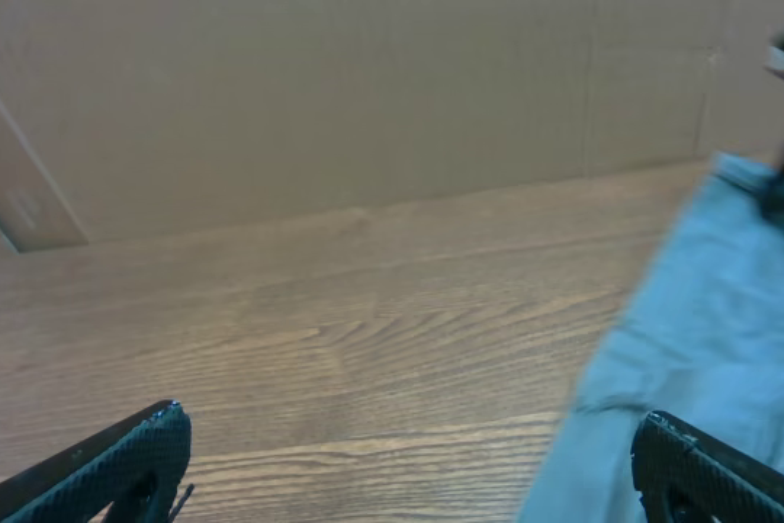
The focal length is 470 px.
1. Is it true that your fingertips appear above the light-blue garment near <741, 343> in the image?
No.
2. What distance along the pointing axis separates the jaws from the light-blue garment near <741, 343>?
Around 0.184 meters forward.
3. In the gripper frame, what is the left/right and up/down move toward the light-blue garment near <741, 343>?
Go 0.215 meters to the right and 0.111 meters down.
